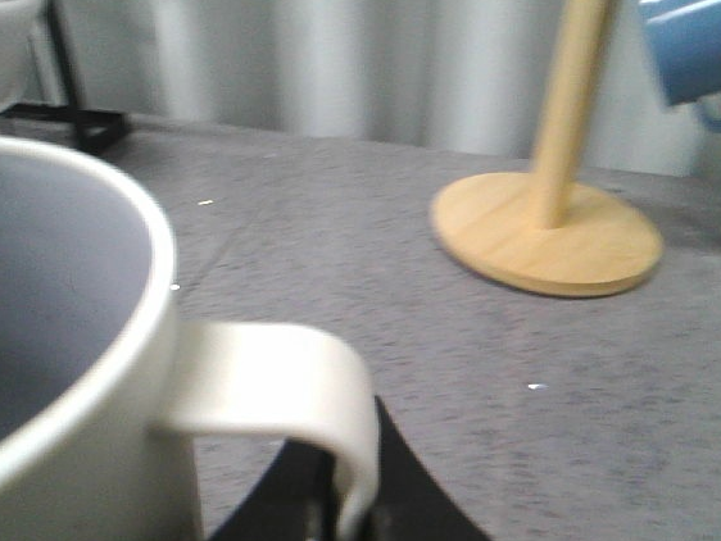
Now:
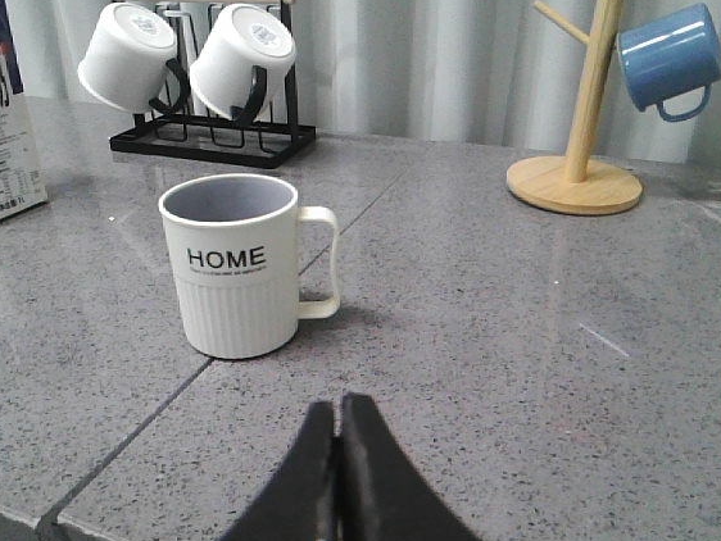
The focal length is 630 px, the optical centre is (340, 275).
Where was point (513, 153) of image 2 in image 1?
[438, 159]
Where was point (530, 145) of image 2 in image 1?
[461, 146]
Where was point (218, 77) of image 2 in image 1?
out of view
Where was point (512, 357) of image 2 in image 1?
out of view
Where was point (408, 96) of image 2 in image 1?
[275, 65]
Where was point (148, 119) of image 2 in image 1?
out of view
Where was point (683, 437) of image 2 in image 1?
out of view
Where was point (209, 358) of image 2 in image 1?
out of view
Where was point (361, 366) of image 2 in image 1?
out of view
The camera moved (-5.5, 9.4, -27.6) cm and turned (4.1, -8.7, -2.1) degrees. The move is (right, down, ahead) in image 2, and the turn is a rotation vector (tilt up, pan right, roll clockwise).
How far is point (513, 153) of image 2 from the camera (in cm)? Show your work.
Same point in image 1: (438, 159)
Lens distortion: small
Without the rotation = (438, 159) rotated by (-4.1, 8.7, 2.1) degrees = (541, 207)
Parallax in y = 207 - 153 = 54 px
Pixels from centre = 207 - 275 = -68 px
Depth = (focal length * move down - pixels from centre * move ahead) / parallax = (630 * 9.4 - (-68) * (-27.6)) / 54 = (5922 - 1876.8) / 54 = 4045.2 / 54 = 74.9 cm
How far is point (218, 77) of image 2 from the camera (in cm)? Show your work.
Same point in image 1: out of view, so can't triangulate
Depth by eye ~ 64.7 cm
